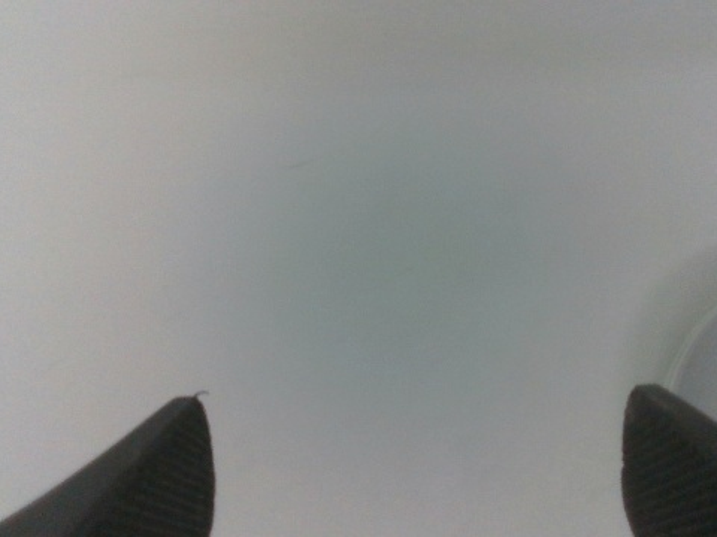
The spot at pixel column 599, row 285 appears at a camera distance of 354 mm.
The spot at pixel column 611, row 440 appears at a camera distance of 331 mm.
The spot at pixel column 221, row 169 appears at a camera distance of 342 mm.
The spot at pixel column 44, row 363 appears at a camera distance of 308 mm.
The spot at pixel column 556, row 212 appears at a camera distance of 363 mm.
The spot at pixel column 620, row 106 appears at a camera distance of 389 mm.
